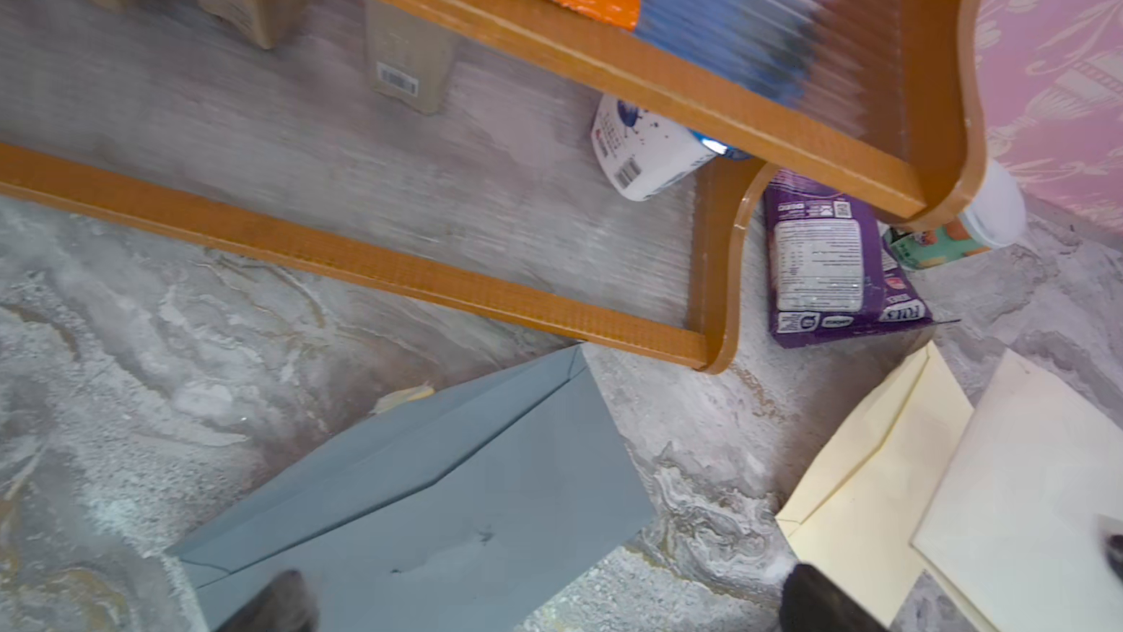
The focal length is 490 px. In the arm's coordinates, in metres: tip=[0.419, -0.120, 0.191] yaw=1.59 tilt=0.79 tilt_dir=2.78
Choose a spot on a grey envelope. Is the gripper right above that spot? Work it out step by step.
Grey envelope: pixel (430, 526)
Going straight down, the gripper lands at: (433, 500)
Gap right in the picture ≈ -0.001 m
Gap up in the picture ≈ -0.012 m
Picture right, in the arm's axes = (cos(yaw), sin(yaw)) = (cos(1.59), sin(1.59)) = (-0.019, 1.000)
Picture up, in the arm's axes = (-sin(yaw), cos(yaw)) = (-1.000, -0.019)
Move = gap right · picture right + gap up · picture up = -0.001 · (-0.019, 1.000) + (-0.012) · (-1.000, -0.019) = (0.012, -0.001) m
Goal = tip + move = (0.419, -0.120) + (0.012, -0.001) = (0.431, -0.121) m
Distance to move = √(0.012² + (-0.001)²) = 0.012 m
Lined up (within 0.02 m)? 0.012 < 0.02, so yes
